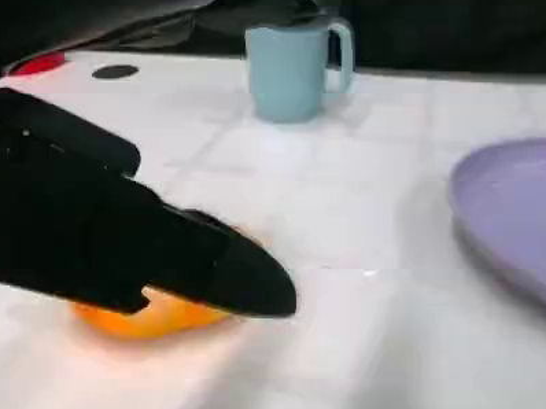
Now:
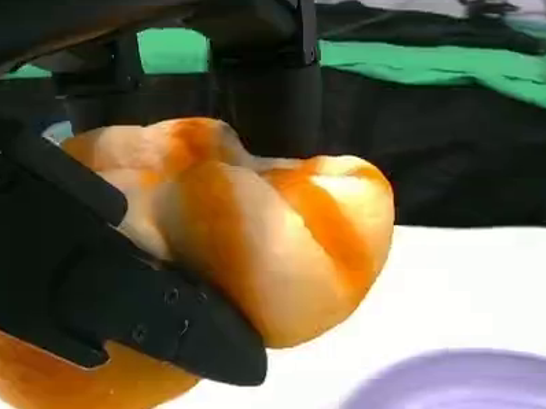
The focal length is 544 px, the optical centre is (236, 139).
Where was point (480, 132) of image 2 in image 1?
out of view
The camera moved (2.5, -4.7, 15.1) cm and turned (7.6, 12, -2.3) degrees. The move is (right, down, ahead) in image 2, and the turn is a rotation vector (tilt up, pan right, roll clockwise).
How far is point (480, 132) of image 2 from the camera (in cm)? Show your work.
Same point in image 1: out of view, so can't triangulate
Depth by eye: about 66.9 cm
